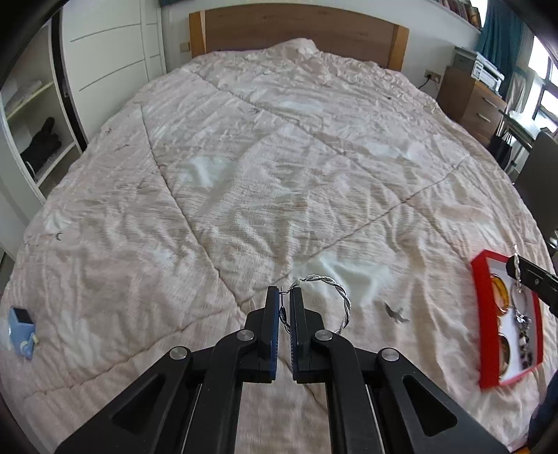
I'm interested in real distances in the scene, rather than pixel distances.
The Euclidean distance from the point at column 173, row 165 to the point at column 183, row 214 measures 13.4cm.
Taking the point at column 254, row 303 as the reference, the point at column 183, row 214 is farther away by 6.3cm.
Seen from the camera, the point at column 393, row 121 lies at a depth of 51.5cm.
Measured in 3D, the distance from the point at column 254, row 303 to the point at column 393, row 121 is 62.9cm.
